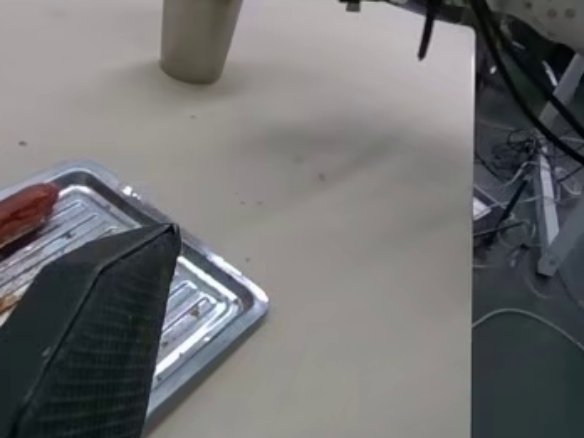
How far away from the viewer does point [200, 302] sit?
It's about 31.8 cm away.
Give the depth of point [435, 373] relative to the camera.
I'd estimate 32.2 cm.
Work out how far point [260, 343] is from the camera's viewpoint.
It's roughly 31.1 cm from the lens.
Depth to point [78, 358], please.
About 7.0 cm.
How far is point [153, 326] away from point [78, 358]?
~2.4 cm
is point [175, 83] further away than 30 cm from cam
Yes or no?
Yes.
